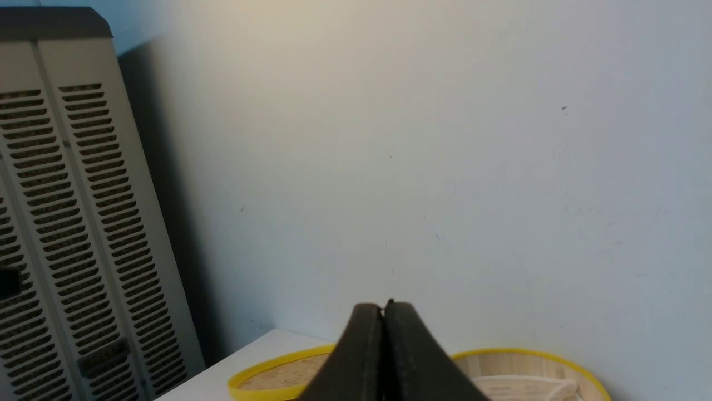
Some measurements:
(1) Need depth of the surface at (82, 143) from the camera. Answer in a sentence.
Solution: I'd estimate 100.8 centimetres.
(2) How far is the surface at (582, 232) located from the surface at (82, 143)? Tell me briefly.
Solution: Roughly 92.8 centimetres in a straight line.
(3) what depth is the surface at (528, 268) at
Tell me briefly.
Solution: Depth: 68.7 centimetres.
(4) Find the real distance, not the image one, between the surface at (528, 268) and the surface at (622, 336). Tell me briefly.
Solution: Roughly 13.7 centimetres.
(5) Looking from the camera, how much further away is the surface at (84, 153) than the surface at (622, 336)? Answer in a sentence.
Solution: The surface at (84, 153) is 37.9 centimetres farther back.
